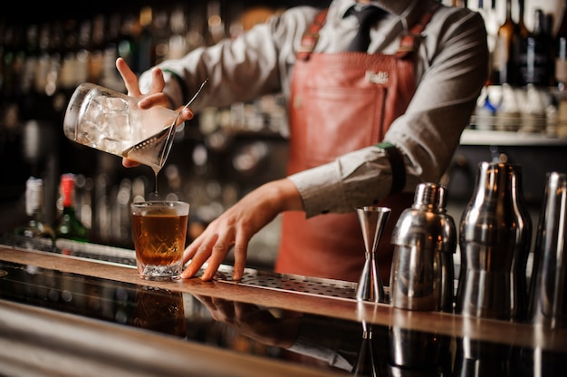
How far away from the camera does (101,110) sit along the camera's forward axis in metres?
1.25

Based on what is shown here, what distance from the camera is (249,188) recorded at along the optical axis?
3898 millimetres

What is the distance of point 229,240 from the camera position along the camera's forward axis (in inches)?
49.7

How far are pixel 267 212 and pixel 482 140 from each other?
197cm

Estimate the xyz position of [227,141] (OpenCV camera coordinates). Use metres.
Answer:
(-0.34, -0.29, 3.91)

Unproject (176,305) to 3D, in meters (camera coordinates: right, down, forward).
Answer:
(-0.17, 0.19, 1.02)

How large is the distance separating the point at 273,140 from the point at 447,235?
2775mm

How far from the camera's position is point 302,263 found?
2092mm

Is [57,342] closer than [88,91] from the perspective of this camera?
Yes

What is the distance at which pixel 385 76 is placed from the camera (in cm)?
195

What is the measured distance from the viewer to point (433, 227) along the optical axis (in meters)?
1.04

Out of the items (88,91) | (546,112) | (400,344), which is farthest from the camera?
(546,112)

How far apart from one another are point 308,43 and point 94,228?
2.56 meters

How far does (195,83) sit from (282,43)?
36cm

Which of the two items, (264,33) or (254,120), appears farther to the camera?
(254,120)

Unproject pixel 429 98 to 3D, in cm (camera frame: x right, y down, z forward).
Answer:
(39, -24, 172)

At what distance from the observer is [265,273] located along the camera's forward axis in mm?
1374

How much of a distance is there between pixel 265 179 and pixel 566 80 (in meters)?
1.76

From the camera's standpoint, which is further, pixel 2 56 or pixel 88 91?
pixel 2 56

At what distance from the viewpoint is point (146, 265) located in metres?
1.24

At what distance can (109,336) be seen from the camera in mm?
845

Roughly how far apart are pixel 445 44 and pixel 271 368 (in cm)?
137

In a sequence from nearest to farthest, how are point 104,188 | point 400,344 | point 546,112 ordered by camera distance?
point 400,344, point 546,112, point 104,188
